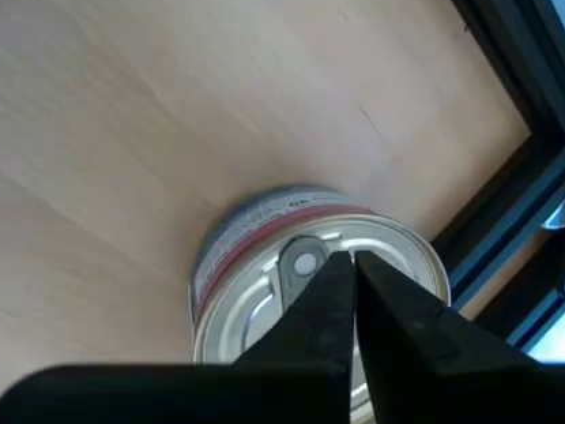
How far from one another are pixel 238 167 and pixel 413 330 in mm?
108

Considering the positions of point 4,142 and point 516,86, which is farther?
point 516,86

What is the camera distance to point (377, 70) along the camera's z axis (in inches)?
6.50

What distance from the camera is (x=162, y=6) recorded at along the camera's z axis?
0.14 meters

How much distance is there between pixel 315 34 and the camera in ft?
0.51

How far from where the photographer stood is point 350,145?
172mm

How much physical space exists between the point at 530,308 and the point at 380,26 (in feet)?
0.50

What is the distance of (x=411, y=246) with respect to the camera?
0.464ft

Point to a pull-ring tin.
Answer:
[257,284]

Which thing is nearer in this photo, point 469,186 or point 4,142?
point 4,142

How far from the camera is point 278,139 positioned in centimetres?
16.3

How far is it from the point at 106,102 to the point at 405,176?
11.7 centimetres

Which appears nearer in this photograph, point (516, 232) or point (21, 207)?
point (21, 207)

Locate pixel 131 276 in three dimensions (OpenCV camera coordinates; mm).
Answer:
(-55, 23, 165)

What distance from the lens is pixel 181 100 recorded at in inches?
5.88

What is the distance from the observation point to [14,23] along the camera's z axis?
129 mm

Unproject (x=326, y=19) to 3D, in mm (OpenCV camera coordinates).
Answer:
(15, -67, 153)
